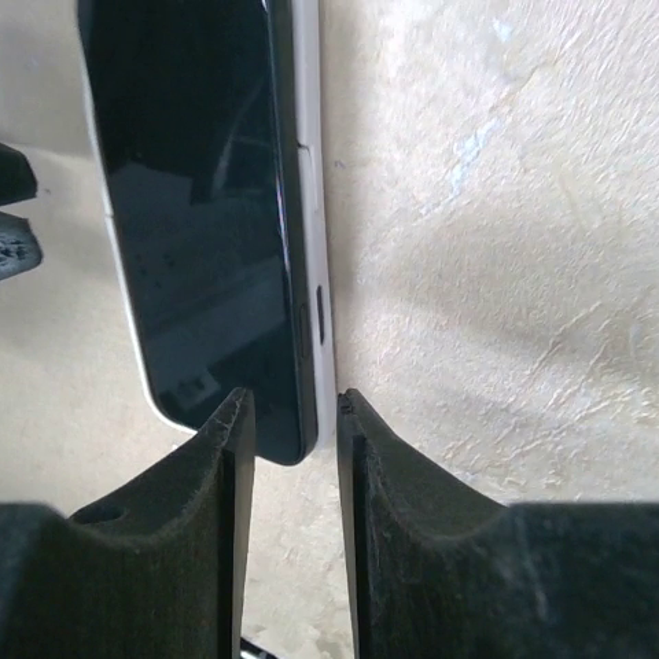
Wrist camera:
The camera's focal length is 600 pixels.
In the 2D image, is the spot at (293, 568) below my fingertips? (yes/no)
yes
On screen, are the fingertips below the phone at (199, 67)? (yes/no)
yes
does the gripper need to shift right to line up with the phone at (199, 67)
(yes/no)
no
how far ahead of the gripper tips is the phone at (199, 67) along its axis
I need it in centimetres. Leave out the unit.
7.4
